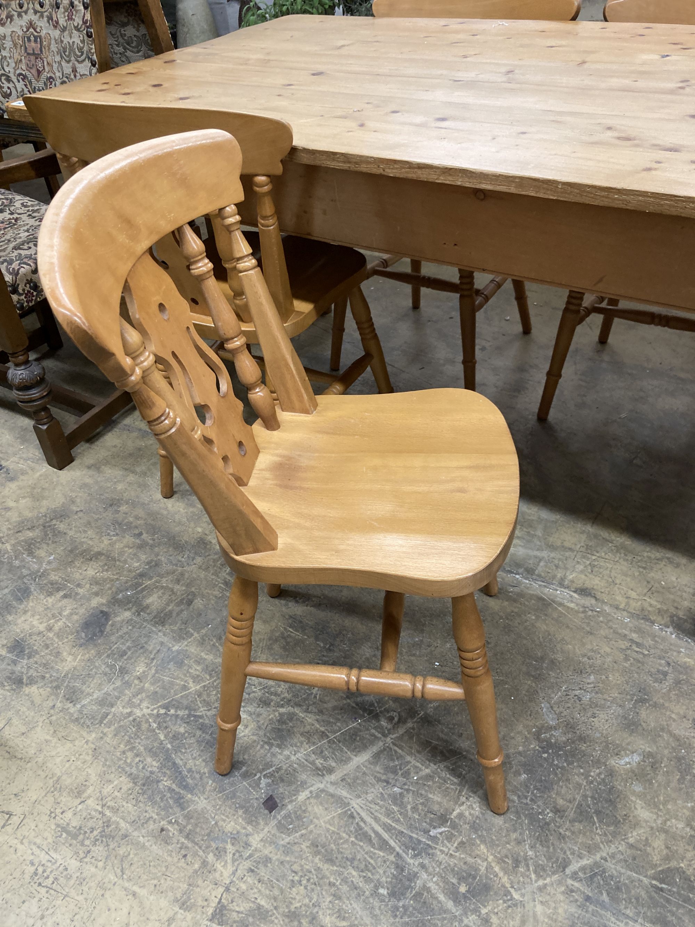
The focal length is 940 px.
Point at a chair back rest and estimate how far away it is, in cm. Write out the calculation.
Location: (161, 318)
Edges: (113, 155), (258, 548)
Span in pixels = √((258 − 113)² + (548 − 155)²) = 419 px
Real span ≈ 45.3 cm
Depth = focal length × real span ÷ span in pixels = 940 × 45.3 ÷ 419 = 101.6 cm
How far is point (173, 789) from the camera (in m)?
1.306
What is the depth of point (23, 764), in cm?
134.9
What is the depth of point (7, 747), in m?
1.374
